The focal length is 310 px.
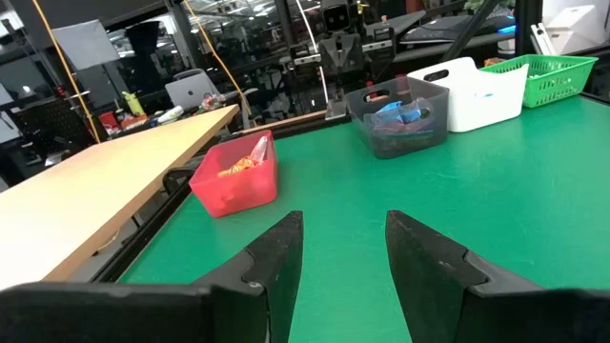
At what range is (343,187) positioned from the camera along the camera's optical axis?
0.461 meters

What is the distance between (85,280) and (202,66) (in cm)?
246.7

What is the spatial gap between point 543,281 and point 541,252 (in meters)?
0.033

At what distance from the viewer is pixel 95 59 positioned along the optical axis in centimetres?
203.4

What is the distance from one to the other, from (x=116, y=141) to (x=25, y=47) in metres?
1.948

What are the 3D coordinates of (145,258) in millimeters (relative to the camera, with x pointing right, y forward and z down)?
(-231, 436, 119)

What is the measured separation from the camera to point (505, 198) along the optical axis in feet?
1.118

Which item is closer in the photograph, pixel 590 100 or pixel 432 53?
pixel 590 100

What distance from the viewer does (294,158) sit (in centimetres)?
61.9

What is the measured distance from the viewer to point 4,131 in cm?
296.4

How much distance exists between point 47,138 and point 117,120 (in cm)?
51.5

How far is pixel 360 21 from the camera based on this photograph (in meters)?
0.521

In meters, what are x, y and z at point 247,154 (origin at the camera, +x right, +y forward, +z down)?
(-0.119, 0.609, -0.039)

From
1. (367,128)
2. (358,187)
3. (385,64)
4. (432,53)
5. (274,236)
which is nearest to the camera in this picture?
(274,236)

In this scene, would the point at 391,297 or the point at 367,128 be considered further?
the point at 367,128

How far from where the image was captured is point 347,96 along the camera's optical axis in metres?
0.684

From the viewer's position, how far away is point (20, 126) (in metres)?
2.042

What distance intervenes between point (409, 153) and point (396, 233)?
43.2 centimetres

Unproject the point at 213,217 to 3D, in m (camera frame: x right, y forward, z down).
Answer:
(-0.149, 0.488, 0.068)

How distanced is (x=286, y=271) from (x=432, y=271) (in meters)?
0.034

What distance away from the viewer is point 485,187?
1.209 feet

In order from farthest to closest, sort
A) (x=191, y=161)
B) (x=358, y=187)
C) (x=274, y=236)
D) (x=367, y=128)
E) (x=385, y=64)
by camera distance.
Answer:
(x=191, y=161) → (x=385, y=64) → (x=367, y=128) → (x=358, y=187) → (x=274, y=236)

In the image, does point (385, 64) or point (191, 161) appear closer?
point (385, 64)
